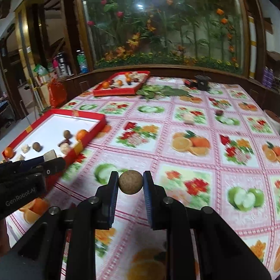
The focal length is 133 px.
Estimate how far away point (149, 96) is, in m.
0.46
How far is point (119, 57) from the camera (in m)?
1.25
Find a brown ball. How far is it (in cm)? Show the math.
Position in the image: (130, 182)
Opposite edges: (130, 169), (130, 194)
Apparent size = 194 - 169 = 25 px
Real size ≈ 2.1 cm
Distance = focal length × real size / apparent size = 133 × 2.1 / 25 = 11.2 cm
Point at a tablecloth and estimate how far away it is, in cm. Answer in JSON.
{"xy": [196, 172], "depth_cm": 20.9}
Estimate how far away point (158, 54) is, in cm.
115.5
